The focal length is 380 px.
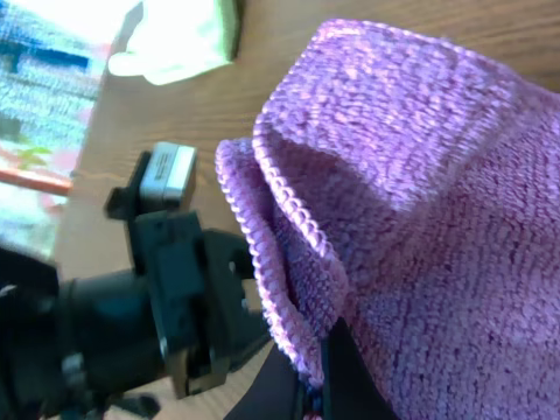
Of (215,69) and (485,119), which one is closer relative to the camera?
(485,119)

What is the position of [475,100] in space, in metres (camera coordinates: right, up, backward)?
(0.068, 0.038, -0.125)

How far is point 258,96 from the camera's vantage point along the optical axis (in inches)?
13.88

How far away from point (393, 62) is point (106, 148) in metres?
0.674

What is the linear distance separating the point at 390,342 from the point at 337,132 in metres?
0.077

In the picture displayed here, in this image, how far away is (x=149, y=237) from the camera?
0.558 feet

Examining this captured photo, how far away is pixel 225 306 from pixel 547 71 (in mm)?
185

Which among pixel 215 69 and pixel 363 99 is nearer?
pixel 363 99

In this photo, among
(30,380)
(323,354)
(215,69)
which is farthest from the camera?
(215,69)

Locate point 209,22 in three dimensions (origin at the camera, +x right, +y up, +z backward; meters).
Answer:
(-0.071, 0.190, -0.389)

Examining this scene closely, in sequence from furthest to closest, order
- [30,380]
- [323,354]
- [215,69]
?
[215,69]
[30,380]
[323,354]

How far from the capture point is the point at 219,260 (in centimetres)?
19.0

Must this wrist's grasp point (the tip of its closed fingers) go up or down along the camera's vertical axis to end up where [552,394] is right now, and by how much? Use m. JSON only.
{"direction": "down", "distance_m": 0.031}

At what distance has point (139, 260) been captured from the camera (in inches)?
6.97

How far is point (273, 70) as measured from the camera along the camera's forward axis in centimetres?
34.2

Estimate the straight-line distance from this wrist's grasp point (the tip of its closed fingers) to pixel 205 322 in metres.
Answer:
0.090

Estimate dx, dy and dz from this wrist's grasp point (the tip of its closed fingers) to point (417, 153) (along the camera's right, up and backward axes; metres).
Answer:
(0.039, 0.054, -0.030)

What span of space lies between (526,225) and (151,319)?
6.33 inches

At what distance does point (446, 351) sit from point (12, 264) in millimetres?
177

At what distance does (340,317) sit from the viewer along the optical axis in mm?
86

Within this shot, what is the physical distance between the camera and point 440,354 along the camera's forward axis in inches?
5.20

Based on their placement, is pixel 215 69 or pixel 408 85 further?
pixel 215 69

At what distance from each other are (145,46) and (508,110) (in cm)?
42.6

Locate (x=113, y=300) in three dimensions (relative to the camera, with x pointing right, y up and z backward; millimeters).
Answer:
(-73, -40, -175)

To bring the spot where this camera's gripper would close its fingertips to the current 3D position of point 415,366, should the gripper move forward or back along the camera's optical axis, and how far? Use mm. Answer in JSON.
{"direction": "forward", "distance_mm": 37}

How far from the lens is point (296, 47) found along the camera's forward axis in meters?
0.323

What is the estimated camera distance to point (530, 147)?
0.136 meters
